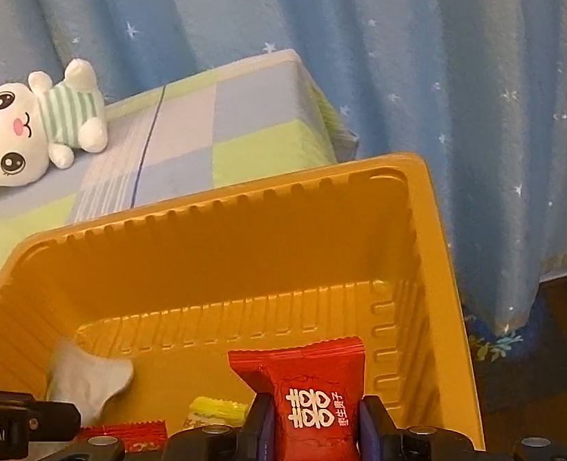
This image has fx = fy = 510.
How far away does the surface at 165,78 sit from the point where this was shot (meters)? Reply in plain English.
It's about 0.771 m away.
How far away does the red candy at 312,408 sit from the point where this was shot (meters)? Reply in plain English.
It's about 0.128 m away.
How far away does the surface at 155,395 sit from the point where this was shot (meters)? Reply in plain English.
It's about 0.274 m away.
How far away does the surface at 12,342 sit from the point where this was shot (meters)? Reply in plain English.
It's about 0.285 m away.
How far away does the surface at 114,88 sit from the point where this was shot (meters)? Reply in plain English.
It's about 0.742 m away.
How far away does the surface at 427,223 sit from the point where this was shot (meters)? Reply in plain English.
It's about 0.221 m away.
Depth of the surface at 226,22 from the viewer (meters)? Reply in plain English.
Roughly 0.675 m from the viewpoint.
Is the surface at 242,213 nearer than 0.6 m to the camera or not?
Yes.
